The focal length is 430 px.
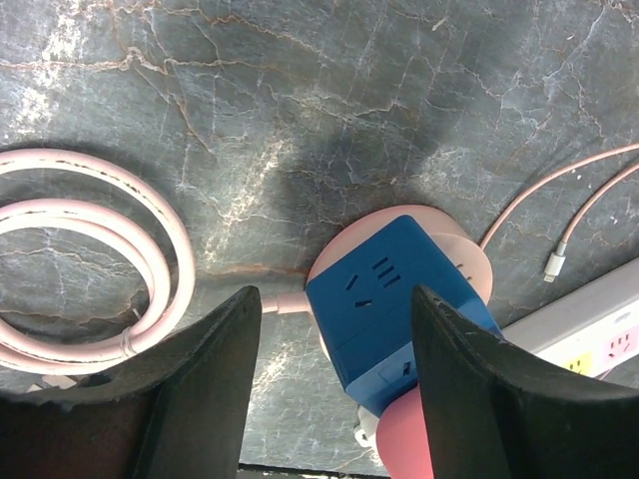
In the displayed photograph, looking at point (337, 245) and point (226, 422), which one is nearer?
point (226, 422)

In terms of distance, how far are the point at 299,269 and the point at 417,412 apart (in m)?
0.101

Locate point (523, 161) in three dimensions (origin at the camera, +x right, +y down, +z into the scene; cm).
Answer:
(11.2, -4.3, 23.0)

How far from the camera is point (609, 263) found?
0.303m

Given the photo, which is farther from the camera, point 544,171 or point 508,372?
point 544,171

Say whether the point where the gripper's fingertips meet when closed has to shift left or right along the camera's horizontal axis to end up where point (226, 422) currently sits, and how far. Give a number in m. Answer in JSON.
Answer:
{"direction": "left", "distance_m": 0.027}

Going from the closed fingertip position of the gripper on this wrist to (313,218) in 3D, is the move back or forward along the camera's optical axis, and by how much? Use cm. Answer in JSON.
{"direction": "forward", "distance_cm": 6.5}

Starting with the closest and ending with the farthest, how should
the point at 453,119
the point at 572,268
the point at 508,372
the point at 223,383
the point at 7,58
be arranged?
the point at 508,372 < the point at 223,383 < the point at 7,58 < the point at 453,119 < the point at 572,268

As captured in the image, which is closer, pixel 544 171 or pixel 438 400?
pixel 438 400

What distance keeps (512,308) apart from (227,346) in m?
0.255

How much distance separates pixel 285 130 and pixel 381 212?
2.63 inches

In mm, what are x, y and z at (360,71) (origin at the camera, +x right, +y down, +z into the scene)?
(18, -71, 180)

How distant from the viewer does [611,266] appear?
0.307 m

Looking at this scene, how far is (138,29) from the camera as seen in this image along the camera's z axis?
152 mm

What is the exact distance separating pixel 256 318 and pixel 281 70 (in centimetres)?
9.8

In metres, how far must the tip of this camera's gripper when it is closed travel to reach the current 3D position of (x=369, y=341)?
0.024

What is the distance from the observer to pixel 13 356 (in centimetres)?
19.3

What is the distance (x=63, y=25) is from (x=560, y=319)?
324 mm

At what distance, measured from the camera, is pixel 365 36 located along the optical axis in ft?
0.569

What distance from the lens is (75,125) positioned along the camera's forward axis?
0.164 metres

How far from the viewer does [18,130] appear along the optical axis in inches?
6.28

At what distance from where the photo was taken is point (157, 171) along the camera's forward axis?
0.594ft

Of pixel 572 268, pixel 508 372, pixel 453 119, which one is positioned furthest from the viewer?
pixel 572 268

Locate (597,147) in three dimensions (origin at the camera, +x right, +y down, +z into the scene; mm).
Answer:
(160, -53, 239)

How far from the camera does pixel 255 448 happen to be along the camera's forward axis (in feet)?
1.007

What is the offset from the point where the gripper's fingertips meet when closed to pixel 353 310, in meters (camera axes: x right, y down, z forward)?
(0.009, 0.009, 0.019)

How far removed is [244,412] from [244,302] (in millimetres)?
31
